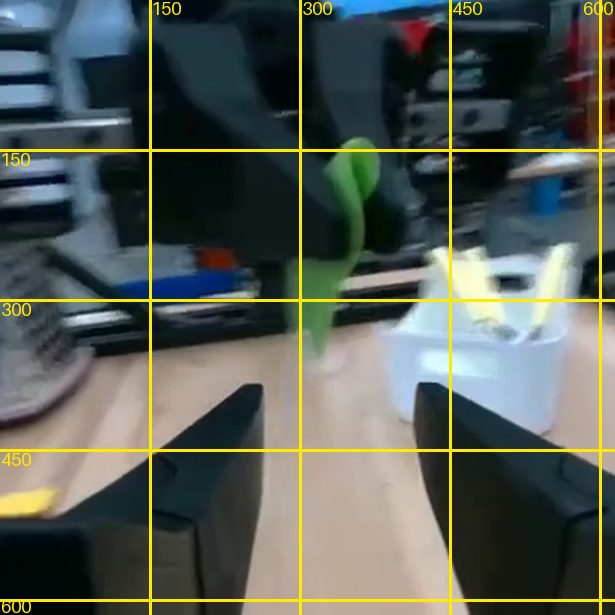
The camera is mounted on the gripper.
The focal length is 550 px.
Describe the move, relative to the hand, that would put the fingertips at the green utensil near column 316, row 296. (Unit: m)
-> left 0.004 m, then up 0.015 m, then forward 0.020 m
